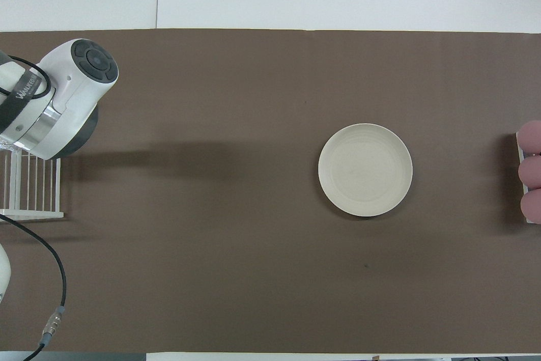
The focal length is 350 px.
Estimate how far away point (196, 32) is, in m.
0.892
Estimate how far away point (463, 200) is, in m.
0.851
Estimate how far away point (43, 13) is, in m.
0.921
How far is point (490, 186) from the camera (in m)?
0.852
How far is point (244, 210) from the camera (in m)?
0.849
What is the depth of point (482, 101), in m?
0.880
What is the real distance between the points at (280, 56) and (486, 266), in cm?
72.3
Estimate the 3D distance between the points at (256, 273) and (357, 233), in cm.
26.0
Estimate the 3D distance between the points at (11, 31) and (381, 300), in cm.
116.9
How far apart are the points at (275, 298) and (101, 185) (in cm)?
50.4
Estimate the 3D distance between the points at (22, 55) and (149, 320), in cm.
75.6
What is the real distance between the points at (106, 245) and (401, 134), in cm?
77.0
